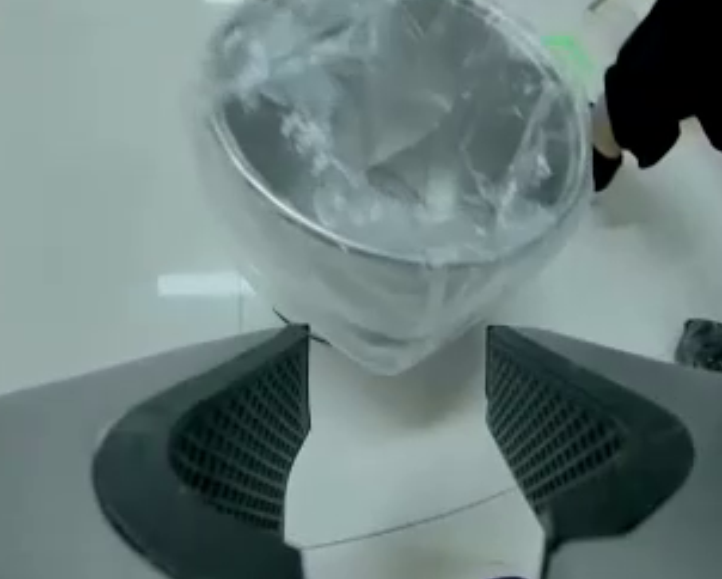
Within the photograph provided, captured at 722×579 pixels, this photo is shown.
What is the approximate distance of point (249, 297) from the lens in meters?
0.447

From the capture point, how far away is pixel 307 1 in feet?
0.643

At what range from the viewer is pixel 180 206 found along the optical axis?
0.455 metres

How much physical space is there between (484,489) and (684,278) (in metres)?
0.551

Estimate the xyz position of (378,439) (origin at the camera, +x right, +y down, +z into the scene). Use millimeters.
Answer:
(19, 174, 434)

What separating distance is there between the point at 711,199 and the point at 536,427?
102.6 centimetres

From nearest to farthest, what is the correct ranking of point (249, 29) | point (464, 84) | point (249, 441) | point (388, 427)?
point (249, 441), point (249, 29), point (464, 84), point (388, 427)

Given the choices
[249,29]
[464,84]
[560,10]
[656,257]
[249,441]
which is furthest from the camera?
[560,10]

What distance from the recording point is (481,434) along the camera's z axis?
451 mm

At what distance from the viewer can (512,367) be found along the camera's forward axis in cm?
9.0

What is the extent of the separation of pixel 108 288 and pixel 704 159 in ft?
4.312

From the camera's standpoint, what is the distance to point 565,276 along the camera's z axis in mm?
527

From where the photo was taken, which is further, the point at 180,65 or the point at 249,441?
the point at 180,65

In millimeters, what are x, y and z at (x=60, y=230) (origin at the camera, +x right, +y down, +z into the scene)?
(-402, -48, 417)

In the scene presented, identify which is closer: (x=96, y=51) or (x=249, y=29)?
(x=249, y=29)

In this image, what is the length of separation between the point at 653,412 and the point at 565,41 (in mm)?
1067

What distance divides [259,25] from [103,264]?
378 millimetres

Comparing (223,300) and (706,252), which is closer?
(223,300)

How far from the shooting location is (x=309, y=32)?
202mm

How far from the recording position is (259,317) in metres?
0.444

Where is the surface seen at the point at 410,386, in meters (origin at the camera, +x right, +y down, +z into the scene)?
(0.057, 0.118, 0.453)

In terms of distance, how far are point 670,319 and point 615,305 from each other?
0.459 feet

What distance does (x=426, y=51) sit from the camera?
240 mm
